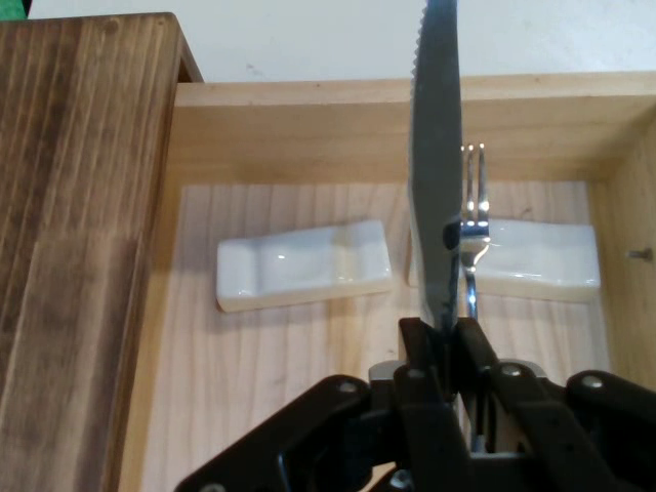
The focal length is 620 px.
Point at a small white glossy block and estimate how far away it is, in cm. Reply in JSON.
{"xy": [322, 263], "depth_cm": 36.7}
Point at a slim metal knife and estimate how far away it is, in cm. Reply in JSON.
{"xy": [436, 135], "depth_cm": 14.8}
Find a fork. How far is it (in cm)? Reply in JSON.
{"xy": [475, 228], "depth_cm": 35.9}
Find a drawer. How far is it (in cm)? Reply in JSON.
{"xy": [270, 158], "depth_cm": 38.1}
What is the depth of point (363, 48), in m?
0.48
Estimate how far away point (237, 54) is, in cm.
49.4
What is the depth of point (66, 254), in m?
0.28
